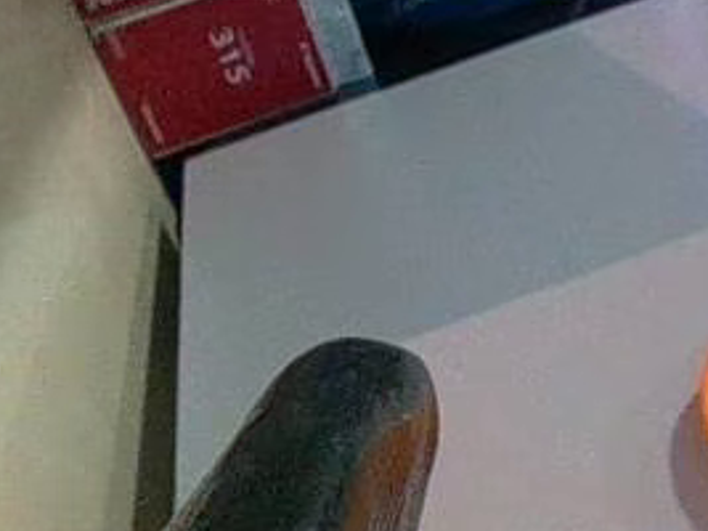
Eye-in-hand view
Is the surface at (229, 51) at less than 2000 mm from the camera? Yes or no?
yes
The surface at (80, 354) to the surface at (149, 280), how far?
196 mm
I'm trying to tell which is farther from the camera, the surface at (46, 245) or the surface at (316, 115).
the surface at (316, 115)
Distance of the surface at (372, 3) relative to the surface at (277, 489)?
856 mm
The surface at (277, 489) is how far from the camera?
73 mm
Find the distance between the surface at (372, 3) and the camera.
898 mm
How far is the surface at (80, 354) from where the picture was taken?
530 mm
